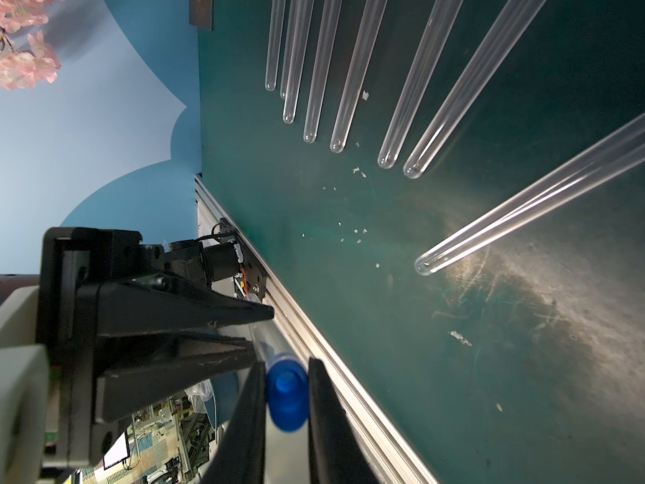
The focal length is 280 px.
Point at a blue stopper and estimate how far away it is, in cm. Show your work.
Pixel: (288, 381)
Edges: (266, 396), (308, 394)
Size in pixels = sqrt((308 - 266)^2 + (396 - 394)^2) = 42 px
Physical size: about 1.3 cm
Depth = focal length * physical size / size in pixels = 280 * 1.3 / 42 = 8.7 cm
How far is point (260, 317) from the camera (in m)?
0.145
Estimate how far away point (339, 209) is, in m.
0.289
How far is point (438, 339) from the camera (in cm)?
21.5
